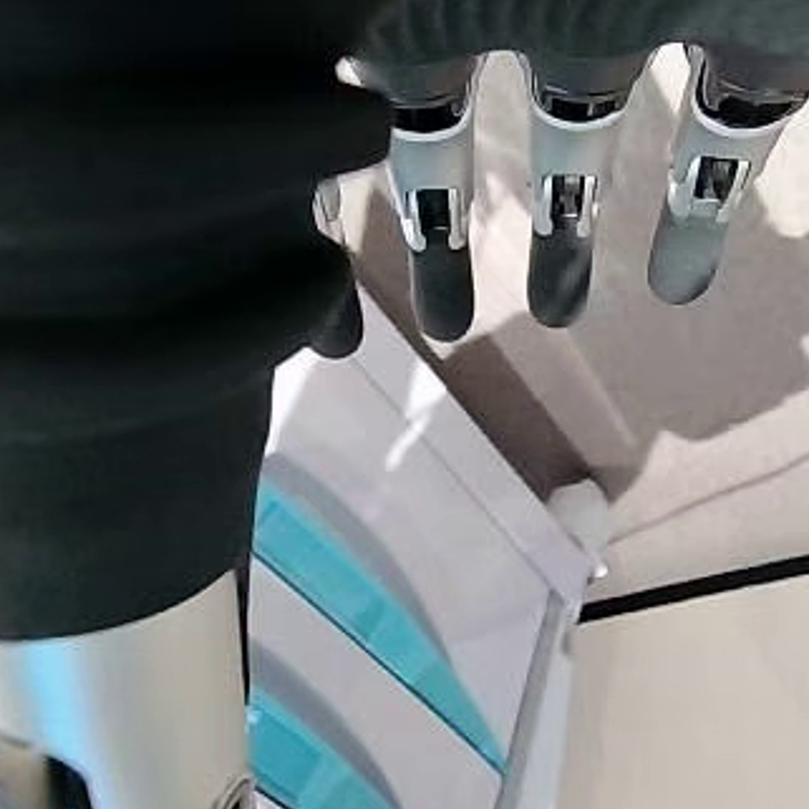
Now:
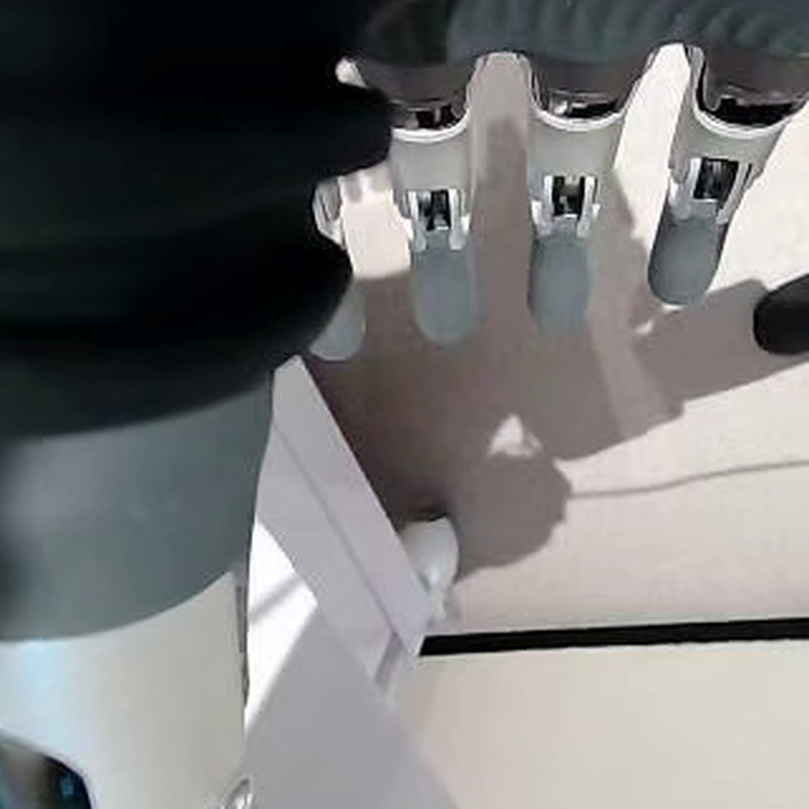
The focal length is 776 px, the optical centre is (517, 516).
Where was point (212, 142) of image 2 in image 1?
on the gripper
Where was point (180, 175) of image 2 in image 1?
on the gripper
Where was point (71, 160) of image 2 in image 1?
on the gripper
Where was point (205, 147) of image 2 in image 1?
on the gripper
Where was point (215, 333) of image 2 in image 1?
on the gripper
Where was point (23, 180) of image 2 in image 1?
on the gripper
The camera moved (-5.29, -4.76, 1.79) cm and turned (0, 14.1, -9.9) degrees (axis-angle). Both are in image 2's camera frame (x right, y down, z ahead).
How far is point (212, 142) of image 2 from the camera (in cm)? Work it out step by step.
Match in image 1: it moves with the camera, so can't triangulate
Estimated depth ~ 4.8 cm
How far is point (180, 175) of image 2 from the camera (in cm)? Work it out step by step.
Match in image 1: it moves with the camera, so can't triangulate
Estimated depth ~ 4.8 cm
